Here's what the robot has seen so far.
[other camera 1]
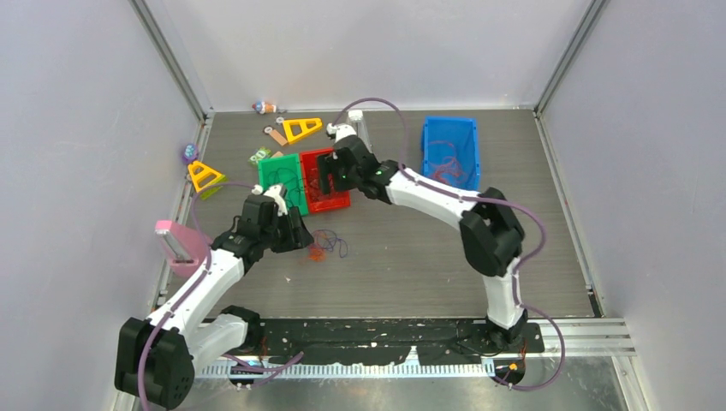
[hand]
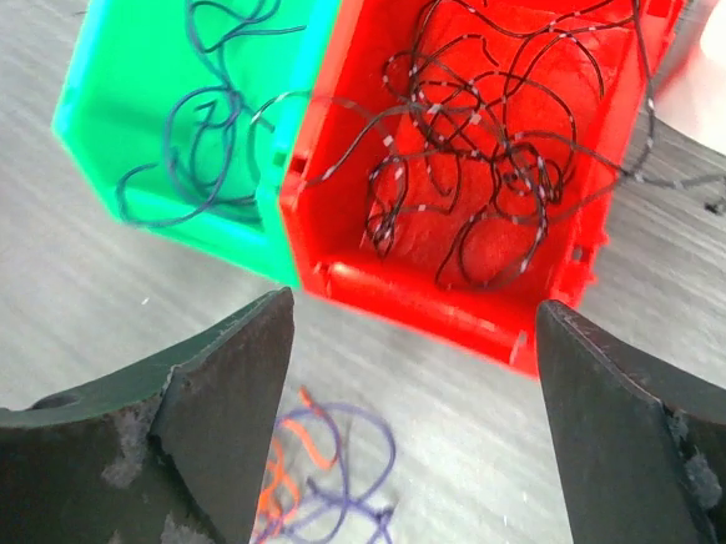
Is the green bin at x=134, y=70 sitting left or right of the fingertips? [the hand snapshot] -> left
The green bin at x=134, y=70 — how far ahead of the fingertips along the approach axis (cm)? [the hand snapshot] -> 15.3 cm
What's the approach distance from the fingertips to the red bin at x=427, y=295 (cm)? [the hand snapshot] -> 5.1 cm
